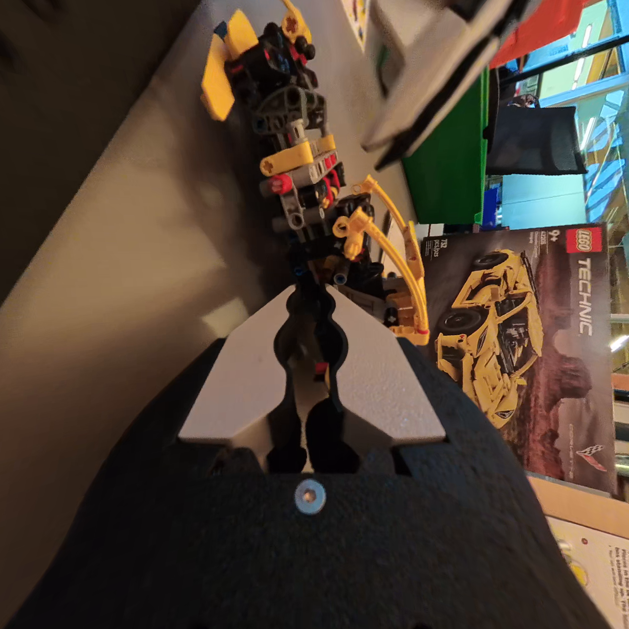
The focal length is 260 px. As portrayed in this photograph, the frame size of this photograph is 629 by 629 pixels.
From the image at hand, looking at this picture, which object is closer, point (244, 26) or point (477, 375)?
point (244, 26)

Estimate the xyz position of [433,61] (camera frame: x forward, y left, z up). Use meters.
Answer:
(0.133, -0.060, 0.127)

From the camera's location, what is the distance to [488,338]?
437 millimetres

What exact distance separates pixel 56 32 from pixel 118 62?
0.016m

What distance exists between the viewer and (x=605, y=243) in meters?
0.393

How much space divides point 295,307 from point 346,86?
0.796 ft

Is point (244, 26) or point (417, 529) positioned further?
point (244, 26)

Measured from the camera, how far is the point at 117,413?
0.325 ft

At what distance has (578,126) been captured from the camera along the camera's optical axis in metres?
4.338

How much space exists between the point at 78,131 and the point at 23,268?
41 mm

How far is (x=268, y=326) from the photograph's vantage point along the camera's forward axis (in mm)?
101

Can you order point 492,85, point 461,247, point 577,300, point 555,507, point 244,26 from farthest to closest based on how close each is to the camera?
point 492,85
point 461,247
point 577,300
point 555,507
point 244,26

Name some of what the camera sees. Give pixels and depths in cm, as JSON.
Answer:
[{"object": "green bin", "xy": [449, 177], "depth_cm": 39.1}]

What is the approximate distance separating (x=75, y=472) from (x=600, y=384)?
55.2 cm

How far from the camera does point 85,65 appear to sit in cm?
7.3

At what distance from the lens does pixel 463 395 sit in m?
0.074

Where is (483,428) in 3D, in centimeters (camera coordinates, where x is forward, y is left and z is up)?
(6.6, -4.2, -2.8)

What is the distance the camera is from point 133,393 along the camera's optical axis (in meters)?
0.103
